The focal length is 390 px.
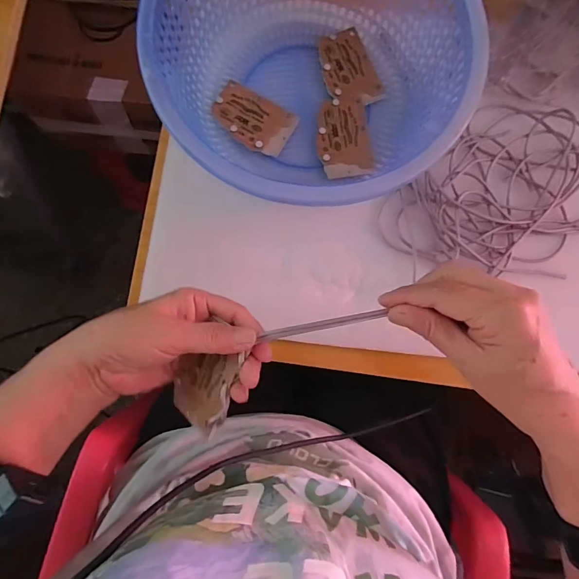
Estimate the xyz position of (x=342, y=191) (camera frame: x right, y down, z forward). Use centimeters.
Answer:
(4.6, -8.5, 33.9)

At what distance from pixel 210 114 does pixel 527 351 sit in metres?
0.377

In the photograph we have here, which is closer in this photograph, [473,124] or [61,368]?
[61,368]

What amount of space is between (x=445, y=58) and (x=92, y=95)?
46.5 centimetres

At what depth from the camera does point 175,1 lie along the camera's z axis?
0.354 m

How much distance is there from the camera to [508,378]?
0.792 ft

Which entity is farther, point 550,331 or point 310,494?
point 310,494

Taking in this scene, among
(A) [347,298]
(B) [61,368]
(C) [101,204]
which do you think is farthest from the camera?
(C) [101,204]

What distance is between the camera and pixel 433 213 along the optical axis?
0.418m

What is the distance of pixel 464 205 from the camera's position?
0.422 metres

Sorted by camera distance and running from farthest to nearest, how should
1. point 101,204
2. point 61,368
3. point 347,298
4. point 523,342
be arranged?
point 101,204, point 347,298, point 61,368, point 523,342

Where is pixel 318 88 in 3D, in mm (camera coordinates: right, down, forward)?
(34, -235, 452)

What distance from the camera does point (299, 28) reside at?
449 millimetres

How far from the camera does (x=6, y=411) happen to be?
10.07 inches

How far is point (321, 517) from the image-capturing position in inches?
10.22

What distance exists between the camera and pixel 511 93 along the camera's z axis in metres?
0.433

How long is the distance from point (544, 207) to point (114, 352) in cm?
44.8

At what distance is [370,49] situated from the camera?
45.0 cm

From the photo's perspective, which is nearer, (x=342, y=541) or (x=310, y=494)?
(x=342, y=541)

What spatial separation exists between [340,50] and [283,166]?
149mm

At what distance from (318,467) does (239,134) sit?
1.157 ft

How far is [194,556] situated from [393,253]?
32.2cm

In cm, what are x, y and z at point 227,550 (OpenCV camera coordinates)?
(-3.6, 15.2, 22.6)
